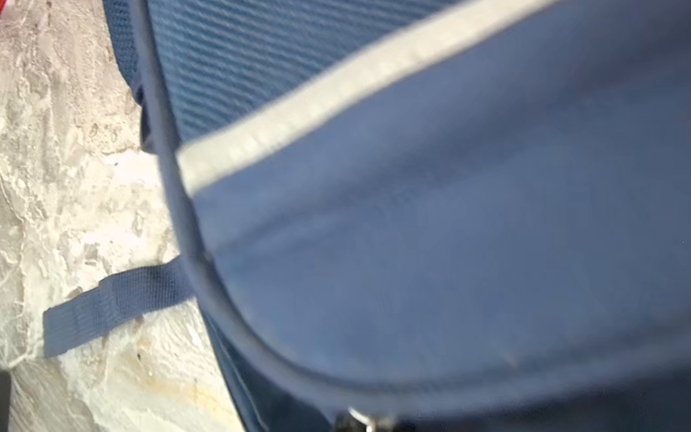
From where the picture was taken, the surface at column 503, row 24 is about 0.066 m away.
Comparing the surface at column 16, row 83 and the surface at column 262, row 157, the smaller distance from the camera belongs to the surface at column 262, row 157.
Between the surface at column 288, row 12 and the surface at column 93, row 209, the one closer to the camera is the surface at column 288, row 12.
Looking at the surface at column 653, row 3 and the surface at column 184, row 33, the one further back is the surface at column 184, row 33.
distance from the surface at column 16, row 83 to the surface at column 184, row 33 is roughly 0.308 m
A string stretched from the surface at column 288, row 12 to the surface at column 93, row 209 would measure 0.228 m.
